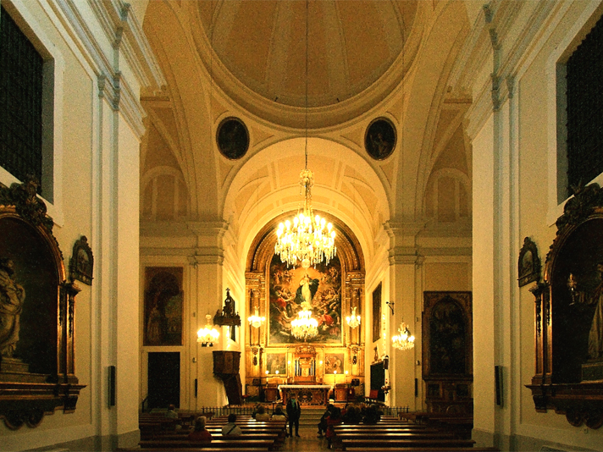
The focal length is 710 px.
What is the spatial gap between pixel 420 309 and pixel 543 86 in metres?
12.3

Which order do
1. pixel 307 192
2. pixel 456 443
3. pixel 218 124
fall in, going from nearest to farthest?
pixel 456 443 < pixel 307 192 < pixel 218 124

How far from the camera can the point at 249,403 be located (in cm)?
2782

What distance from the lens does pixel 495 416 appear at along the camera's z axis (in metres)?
8.85

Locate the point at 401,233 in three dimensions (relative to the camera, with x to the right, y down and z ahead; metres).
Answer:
(2.75, 0.20, 19.52)

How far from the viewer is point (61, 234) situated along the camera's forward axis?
23.7 feet

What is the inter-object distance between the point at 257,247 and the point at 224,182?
1200cm

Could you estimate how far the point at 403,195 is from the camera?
763 inches

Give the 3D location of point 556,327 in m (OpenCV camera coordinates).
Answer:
(2.44, 0.97, 6.80)

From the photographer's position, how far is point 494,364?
887 centimetres

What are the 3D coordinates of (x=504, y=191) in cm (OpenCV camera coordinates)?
(251, -42, 881)

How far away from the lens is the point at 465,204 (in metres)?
19.7

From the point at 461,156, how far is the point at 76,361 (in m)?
13.6

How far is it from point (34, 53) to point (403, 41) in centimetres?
1200

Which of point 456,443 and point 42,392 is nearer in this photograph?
point 42,392

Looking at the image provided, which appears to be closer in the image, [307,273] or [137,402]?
[137,402]

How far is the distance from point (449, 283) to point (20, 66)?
583 inches

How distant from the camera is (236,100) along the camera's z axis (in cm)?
1887

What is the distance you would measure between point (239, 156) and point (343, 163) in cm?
408

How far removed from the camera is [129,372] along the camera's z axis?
30.8 ft

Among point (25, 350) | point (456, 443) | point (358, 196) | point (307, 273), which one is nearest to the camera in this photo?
point (25, 350)

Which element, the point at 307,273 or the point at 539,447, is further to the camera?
the point at 307,273

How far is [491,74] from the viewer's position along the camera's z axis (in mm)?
9194
